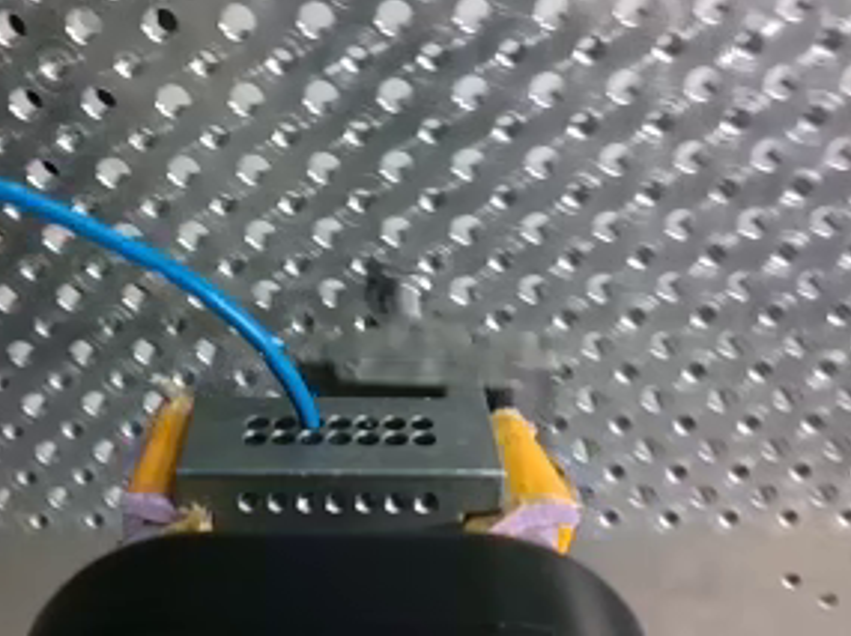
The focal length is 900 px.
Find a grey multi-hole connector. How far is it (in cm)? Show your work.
Position in the image: (398, 467)
Endpoints: (180, 465), (496, 461)
Apparent size = √((496 − 180)² + (465 − 461)²) = 316 px
Physical size ≈ 4.0 cm
Depth = focal length × physical size / apparent size = 900 × 4.0 / 316 = 11.4 cm
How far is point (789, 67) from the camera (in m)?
0.234
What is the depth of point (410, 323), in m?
0.273
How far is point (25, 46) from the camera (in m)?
0.239
